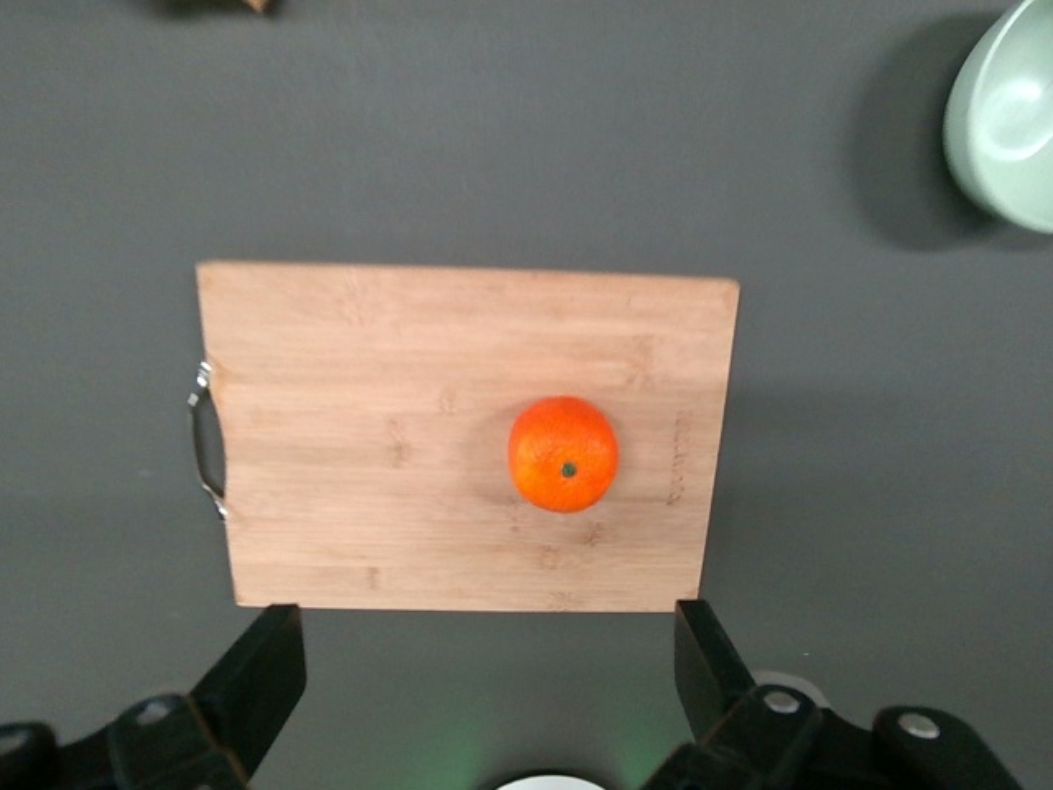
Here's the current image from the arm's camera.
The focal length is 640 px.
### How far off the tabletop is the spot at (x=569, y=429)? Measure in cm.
6.0cm

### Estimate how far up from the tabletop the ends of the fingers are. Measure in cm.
26.8cm

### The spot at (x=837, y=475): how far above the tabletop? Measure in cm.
0.0cm

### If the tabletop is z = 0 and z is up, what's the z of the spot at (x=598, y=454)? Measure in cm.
6.6cm

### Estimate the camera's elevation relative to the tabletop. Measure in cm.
40.8cm

